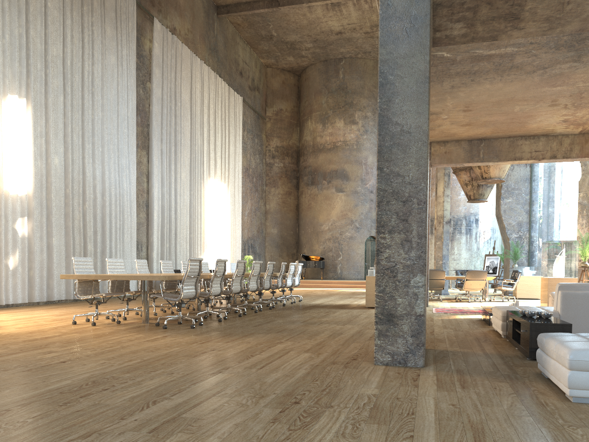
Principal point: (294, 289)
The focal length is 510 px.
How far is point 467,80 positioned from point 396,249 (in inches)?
191

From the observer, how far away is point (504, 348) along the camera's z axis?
565 cm

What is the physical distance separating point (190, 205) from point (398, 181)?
48.6 ft

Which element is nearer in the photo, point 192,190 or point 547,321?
point 547,321

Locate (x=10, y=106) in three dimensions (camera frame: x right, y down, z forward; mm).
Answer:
(-5895, -3802, 10497)

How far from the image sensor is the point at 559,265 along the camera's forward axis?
28.4m

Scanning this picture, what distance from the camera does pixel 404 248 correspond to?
4.51 meters

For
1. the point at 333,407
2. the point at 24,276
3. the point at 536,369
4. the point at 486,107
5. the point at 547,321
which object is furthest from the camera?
the point at 24,276

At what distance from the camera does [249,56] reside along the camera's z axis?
24.4 meters

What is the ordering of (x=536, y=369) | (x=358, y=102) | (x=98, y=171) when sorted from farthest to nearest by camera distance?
(x=358, y=102) > (x=98, y=171) > (x=536, y=369)

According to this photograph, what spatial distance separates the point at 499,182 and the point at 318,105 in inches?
515

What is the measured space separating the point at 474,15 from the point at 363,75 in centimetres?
2254

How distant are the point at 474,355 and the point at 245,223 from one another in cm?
1990

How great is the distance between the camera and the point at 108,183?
13.7 metres

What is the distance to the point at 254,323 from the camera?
798cm

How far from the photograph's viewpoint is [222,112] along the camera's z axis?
21.0 meters

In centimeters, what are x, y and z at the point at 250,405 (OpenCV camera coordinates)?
(-28, 74, 320)

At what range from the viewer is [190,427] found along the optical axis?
2.75 meters

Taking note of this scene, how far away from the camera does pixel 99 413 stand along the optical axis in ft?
9.84

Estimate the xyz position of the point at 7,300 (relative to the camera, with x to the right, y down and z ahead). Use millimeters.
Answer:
(-5963, 223, 10492)

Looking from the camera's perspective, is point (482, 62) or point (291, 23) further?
point (291, 23)

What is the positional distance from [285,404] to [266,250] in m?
24.3

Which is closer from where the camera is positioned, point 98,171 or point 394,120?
point 394,120
